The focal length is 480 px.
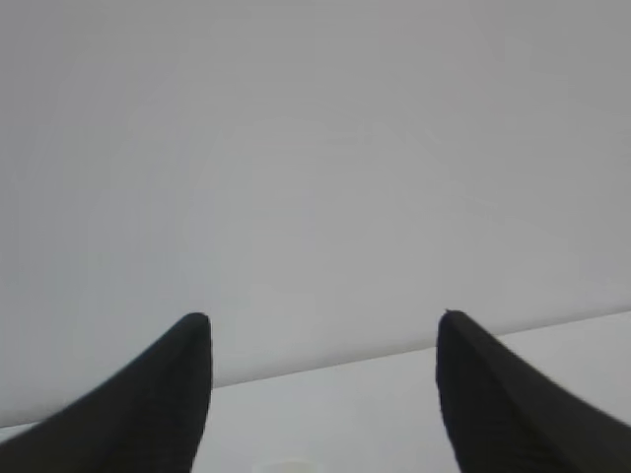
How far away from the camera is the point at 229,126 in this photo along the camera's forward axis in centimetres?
39.5

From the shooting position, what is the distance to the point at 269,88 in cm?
38.7

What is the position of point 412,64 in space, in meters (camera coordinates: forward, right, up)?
(0.397, 0.077, 0.130)

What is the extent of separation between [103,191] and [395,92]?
25.5cm

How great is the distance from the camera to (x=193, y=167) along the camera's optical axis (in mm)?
405

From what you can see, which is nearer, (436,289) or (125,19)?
(125,19)

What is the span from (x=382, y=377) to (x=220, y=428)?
0.170 m

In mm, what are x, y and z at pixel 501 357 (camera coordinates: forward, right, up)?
(89, 33, -25)

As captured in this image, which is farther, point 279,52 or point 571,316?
point 571,316

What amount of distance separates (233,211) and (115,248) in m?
0.105

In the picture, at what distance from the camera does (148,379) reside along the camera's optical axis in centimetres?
8.2

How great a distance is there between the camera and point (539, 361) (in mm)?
499

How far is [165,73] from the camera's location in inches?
14.51

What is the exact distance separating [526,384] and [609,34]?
44.0 centimetres

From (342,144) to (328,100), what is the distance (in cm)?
4.1

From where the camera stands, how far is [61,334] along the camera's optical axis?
443mm

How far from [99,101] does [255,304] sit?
0.745 feet

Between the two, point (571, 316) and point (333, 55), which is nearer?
point (333, 55)

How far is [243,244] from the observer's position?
442mm

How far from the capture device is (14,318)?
0.426m

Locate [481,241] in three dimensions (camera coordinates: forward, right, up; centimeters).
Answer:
(49.7, 16.7, -1.9)
